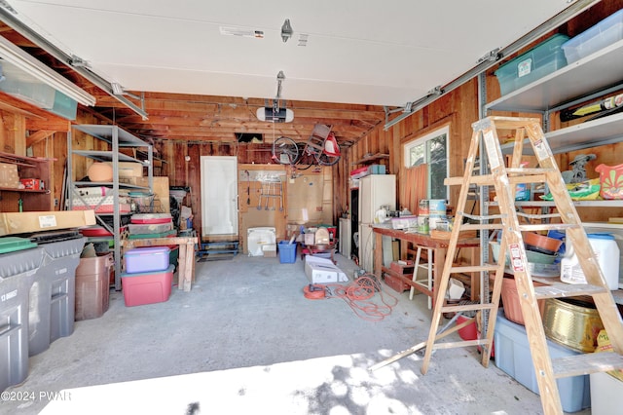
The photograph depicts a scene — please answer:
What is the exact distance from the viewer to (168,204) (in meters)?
5.03

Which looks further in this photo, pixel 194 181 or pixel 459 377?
pixel 194 181

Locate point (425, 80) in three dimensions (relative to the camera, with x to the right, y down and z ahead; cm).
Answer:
(106, -118, 224)

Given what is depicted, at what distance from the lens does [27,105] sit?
237cm

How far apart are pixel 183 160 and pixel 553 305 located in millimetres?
6822

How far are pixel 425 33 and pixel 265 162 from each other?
5.22 meters

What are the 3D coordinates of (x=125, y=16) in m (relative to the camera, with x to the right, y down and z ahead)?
(-1.06, -1.09, 1.37)

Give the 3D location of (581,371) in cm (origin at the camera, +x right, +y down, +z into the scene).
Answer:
(111, 67, 99)

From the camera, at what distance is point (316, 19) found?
1.44m

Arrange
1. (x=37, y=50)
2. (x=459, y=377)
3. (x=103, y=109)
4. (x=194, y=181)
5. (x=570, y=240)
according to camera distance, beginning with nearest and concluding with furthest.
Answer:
1. (x=570, y=240)
2. (x=459, y=377)
3. (x=37, y=50)
4. (x=103, y=109)
5. (x=194, y=181)

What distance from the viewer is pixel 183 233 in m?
5.02

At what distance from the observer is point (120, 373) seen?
171cm

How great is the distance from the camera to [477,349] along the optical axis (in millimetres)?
1935

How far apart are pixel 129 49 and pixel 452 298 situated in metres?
3.55

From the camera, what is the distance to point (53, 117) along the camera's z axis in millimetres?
2697

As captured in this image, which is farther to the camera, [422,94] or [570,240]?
[422,94]

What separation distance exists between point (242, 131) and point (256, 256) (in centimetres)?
279

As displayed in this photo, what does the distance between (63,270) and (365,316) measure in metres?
2.83

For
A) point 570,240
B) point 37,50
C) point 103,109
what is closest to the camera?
point 570,240

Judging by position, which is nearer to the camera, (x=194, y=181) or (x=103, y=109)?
(x=103, y=109)

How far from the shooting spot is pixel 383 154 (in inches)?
168

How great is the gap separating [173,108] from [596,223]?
14.9 feet

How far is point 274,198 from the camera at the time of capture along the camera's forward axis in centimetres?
609
